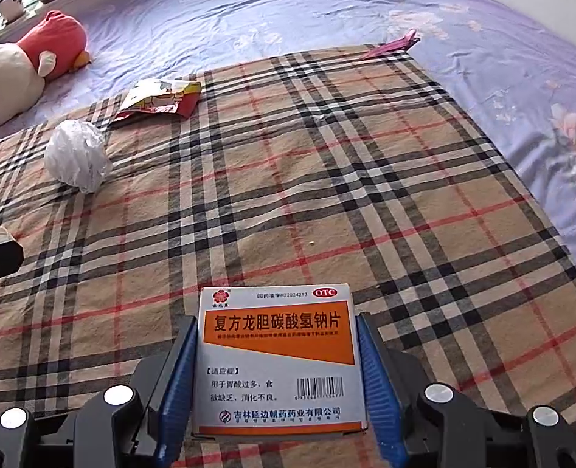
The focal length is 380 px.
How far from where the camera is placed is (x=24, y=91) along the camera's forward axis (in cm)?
86.1

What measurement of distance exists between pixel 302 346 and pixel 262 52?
3.001 feet

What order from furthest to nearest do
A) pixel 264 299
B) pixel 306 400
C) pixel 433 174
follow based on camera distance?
pixel 433 174, pixel 264 299, pixel 306 400

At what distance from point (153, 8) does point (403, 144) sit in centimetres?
141.5

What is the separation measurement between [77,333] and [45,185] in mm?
164

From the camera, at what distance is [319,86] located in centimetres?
30.4

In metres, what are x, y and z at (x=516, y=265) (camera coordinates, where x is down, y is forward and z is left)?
(0.017, 0.168, -0.118)

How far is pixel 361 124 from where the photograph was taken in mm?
258

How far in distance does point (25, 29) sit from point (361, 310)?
1.870 m

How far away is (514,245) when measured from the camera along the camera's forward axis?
17.6 centimetres

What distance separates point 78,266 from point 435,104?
282 mm

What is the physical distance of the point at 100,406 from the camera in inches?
2.64

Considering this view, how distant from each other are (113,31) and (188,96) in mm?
1201

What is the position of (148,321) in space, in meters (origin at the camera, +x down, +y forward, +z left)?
(0.044, 0.176, 0.070)

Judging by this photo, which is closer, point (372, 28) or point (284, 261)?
point (284, 261)

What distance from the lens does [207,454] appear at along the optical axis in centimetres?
13.2

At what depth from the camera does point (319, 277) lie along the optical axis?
18.2 cm

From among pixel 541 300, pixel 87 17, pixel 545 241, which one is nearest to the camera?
pixel 541 300

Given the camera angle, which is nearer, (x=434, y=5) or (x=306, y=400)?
(x=306, y=400)

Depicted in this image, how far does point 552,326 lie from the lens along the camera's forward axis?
0.470ft

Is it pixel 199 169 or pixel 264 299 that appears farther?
pixel 199 169

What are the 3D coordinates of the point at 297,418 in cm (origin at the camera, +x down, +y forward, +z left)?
(4.9, 9.1, -0.3)

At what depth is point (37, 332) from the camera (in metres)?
0.177
